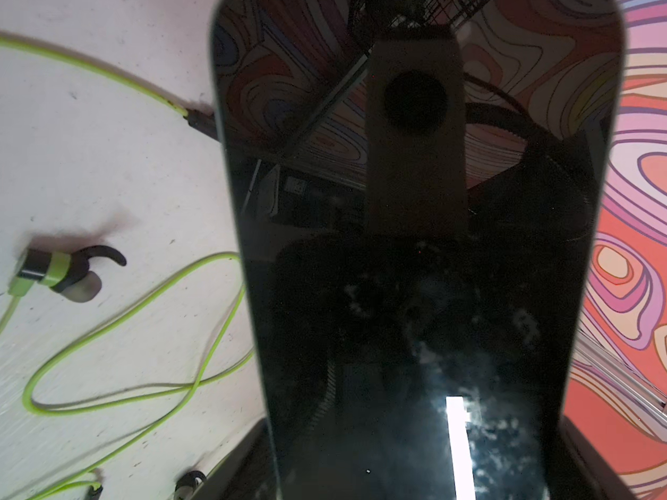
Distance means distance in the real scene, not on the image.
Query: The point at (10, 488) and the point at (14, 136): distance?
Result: 17.6 centimeters
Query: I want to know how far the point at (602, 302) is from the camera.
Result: 57.4 centimeters
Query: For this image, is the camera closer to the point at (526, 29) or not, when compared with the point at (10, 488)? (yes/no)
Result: yes
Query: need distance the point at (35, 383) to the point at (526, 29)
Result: 23.0 centimeters
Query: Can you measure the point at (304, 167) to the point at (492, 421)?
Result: 6.7 centimeters
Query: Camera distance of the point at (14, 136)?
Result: 13.4 centimeters
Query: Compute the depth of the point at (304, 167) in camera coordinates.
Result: 6.7 centimeters
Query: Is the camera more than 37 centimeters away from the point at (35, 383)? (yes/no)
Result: no
